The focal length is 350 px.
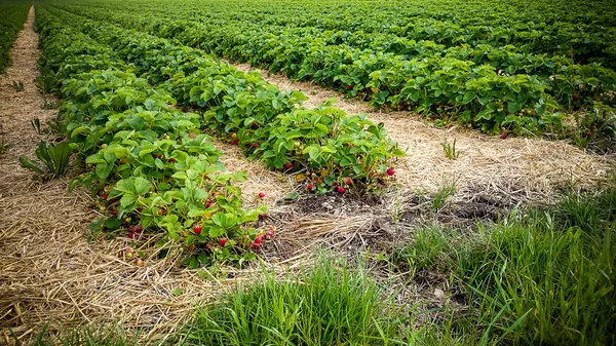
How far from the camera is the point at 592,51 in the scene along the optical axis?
20.3ft

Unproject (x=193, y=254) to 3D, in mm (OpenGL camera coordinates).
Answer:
(-724, -513, -2197)

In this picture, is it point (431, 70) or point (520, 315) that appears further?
point (431, 70)

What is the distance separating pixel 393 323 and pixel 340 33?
8.00m

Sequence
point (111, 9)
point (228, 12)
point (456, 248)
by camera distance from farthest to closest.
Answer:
1. point (111, 9)
2. point (228, 12)
3. point (456, 248)

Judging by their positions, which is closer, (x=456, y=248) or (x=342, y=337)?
(x=342, y=337)

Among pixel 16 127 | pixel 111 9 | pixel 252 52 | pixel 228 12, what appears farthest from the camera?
pixel 111 9

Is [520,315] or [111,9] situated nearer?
[520,315]

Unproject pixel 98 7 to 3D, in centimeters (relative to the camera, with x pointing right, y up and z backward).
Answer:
(-1840, 1448, -3042)

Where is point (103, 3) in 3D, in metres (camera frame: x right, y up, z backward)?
(-23.10, 19.10, -39.16)

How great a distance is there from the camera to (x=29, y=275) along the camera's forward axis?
2.05 meters

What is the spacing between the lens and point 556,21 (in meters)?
8.98

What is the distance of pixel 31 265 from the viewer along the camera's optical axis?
2.15 m

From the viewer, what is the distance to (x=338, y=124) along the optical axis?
3.45 metres

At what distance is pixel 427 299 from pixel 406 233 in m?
0.62

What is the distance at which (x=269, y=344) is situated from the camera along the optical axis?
1431mm

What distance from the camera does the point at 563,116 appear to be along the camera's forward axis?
3717 millimetres

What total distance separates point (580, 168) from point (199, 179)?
10.6ft

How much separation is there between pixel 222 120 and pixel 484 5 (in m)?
13.6

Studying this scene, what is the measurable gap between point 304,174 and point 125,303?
5.98 ft

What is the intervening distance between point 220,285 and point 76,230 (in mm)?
1334

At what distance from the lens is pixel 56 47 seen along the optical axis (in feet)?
25.1

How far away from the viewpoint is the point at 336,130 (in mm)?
3430
